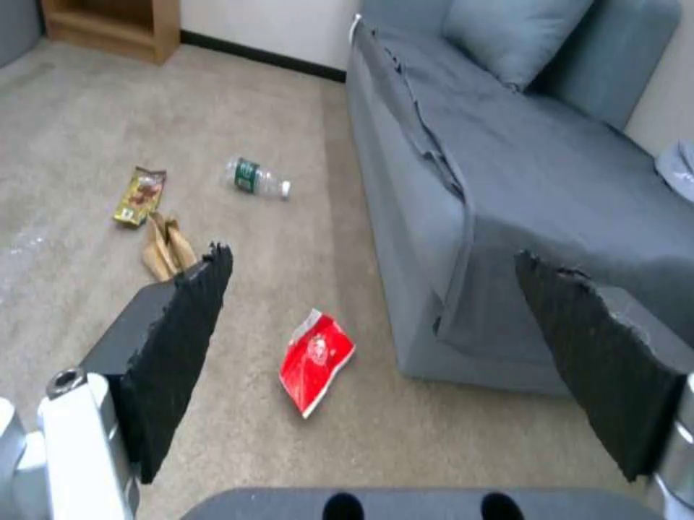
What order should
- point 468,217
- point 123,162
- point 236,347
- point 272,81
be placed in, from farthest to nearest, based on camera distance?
point 272,81, point 123,162, point 236,347, point 468,217

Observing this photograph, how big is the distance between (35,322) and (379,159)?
2.411ft

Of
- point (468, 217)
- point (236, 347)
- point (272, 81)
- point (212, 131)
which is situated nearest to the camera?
point (468, 217)

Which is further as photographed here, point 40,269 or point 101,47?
point 101,47

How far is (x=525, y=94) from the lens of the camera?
109.9cm

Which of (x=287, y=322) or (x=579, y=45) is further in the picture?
(x=579, y=45)

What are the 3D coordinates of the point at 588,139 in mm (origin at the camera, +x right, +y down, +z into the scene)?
(631, -239, 909)

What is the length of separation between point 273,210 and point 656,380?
919 mm

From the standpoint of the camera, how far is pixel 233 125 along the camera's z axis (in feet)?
4.008

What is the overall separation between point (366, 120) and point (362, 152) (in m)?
0.093

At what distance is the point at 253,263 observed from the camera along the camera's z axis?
79.4 cm

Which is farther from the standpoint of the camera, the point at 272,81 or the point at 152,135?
the point at 272,81

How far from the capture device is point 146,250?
712 millimetres

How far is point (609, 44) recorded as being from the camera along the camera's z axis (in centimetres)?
102.9

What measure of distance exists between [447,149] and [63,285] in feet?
2.360

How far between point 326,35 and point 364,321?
4.467 ft

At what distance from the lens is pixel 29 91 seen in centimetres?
105.0

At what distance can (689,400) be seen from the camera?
69mm

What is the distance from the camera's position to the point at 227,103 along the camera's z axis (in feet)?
4.382

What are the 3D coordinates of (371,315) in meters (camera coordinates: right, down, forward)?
(0.053, 0.091, 0.773)

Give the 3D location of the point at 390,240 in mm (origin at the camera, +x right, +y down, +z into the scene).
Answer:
(95, -36, 790)

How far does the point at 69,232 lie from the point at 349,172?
772 millimetres

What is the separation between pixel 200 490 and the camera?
479 millimetres
